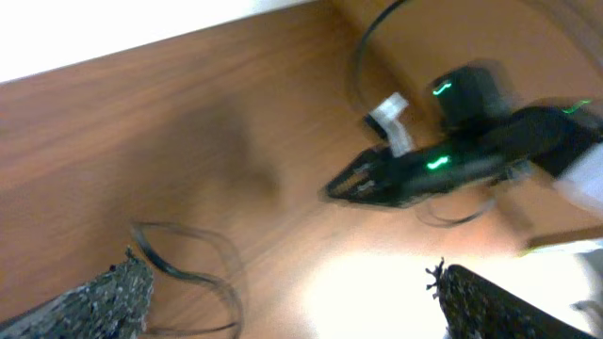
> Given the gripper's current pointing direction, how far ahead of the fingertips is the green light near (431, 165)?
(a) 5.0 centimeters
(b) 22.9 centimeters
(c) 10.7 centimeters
b
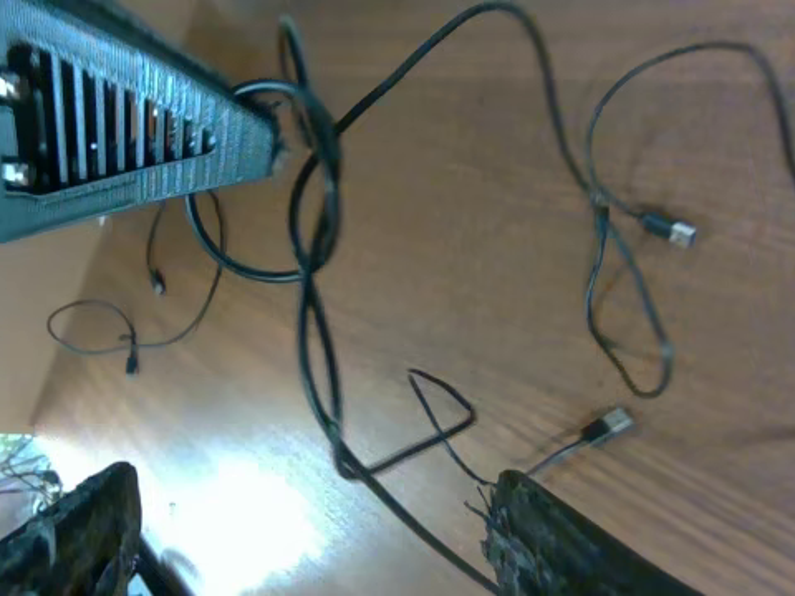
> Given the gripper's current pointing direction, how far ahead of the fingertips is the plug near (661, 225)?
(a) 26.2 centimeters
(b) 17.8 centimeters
a
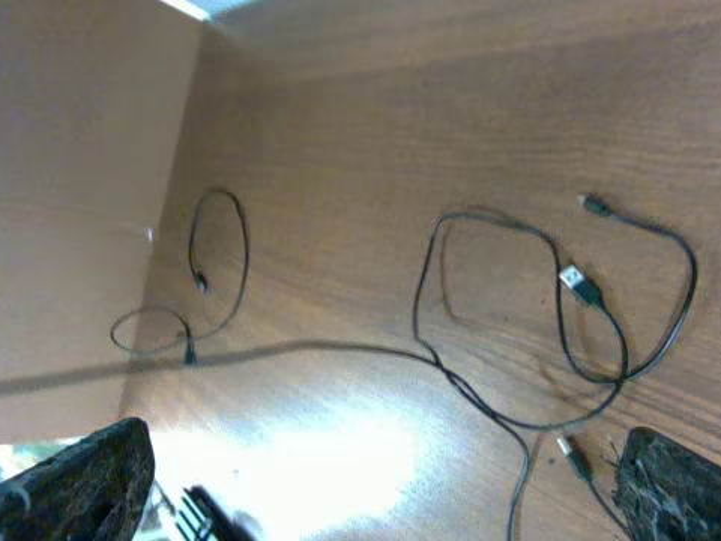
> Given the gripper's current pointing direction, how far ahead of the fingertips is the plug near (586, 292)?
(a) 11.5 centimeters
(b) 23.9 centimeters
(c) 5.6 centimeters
b
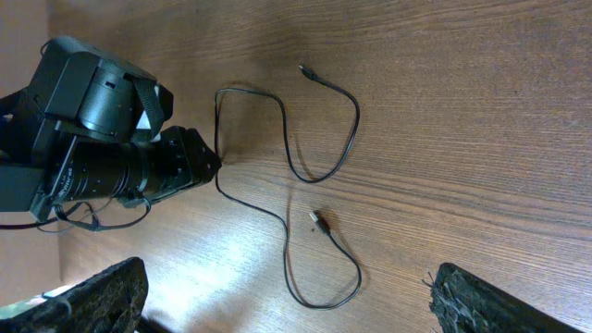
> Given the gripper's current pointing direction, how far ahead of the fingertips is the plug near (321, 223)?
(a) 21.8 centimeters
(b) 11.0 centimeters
a
